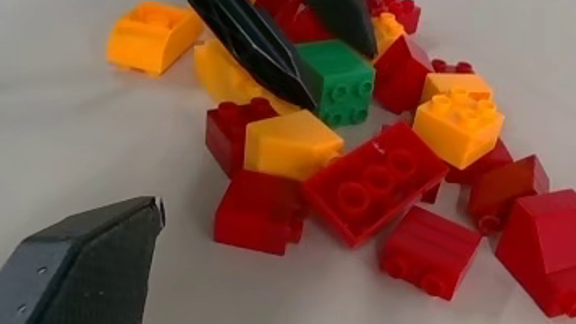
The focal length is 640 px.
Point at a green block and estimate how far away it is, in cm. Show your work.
Location: (335, 83)
Endpoints: (329, 42), (357, 123)
Span in the image = sqrt((357 - 329)^2 + (123 - 42)^2) = 86 px
Physical span: about 4.5 cm
Depth = focal length * physical span / span in the image = 640 * 4.5 / 86 = 33.5 cm
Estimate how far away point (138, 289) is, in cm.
9.2
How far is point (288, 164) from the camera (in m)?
0.262
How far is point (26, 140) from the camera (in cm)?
28.0
